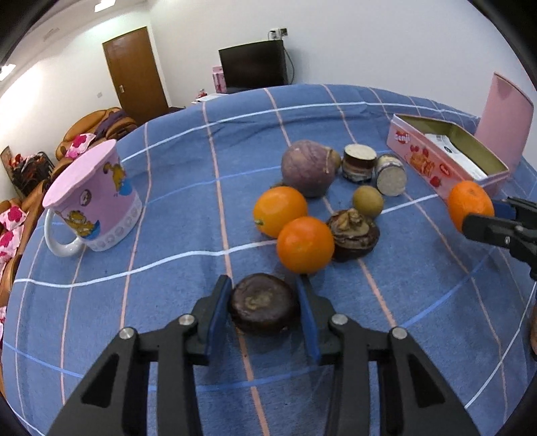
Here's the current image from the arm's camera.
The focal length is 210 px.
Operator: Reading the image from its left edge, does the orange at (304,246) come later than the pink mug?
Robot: Yes
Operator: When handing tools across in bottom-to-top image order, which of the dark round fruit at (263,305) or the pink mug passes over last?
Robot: The pink mug
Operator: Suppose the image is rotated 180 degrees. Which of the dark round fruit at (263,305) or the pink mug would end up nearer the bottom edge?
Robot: The pink mug
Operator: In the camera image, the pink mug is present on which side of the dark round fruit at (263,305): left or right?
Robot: Left
